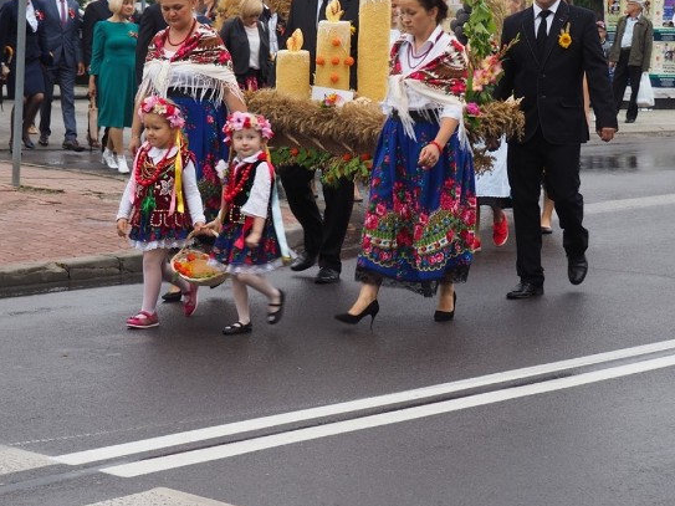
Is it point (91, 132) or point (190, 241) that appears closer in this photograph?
point (190, 241)

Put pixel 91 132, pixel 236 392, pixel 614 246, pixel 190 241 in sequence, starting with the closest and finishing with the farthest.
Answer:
pixel 236 392
pixel 190 241
pixel 614 246
pixel 91 132

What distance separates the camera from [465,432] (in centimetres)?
700

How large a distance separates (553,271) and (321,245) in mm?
1631

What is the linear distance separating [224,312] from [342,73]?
5.91 ft

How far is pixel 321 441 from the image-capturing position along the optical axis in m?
6.81

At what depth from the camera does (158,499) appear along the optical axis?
595cm

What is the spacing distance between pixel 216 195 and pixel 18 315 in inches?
53.5

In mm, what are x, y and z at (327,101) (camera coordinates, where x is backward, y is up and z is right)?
(-10621, 959, -63)

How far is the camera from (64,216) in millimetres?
13348

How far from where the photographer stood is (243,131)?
9.32 meters

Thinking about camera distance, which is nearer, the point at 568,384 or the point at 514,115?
the point at 568,384

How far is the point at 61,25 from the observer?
19.2 meters

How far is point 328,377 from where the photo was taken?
8135 mm

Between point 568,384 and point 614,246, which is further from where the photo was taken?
point 614,246

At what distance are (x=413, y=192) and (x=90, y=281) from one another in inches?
108

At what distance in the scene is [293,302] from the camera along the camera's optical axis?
10.4 m

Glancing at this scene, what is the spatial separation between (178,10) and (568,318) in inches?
114

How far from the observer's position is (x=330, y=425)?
7.09 m

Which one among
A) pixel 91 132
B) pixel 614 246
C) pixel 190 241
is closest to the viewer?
pixel 190 241

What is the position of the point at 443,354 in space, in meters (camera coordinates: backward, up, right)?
(-8.72, -0.53, 0.55)

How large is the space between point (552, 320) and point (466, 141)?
3.76 feet

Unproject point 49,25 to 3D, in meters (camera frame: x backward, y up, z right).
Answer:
(-19.10, 2.59, -3.28)
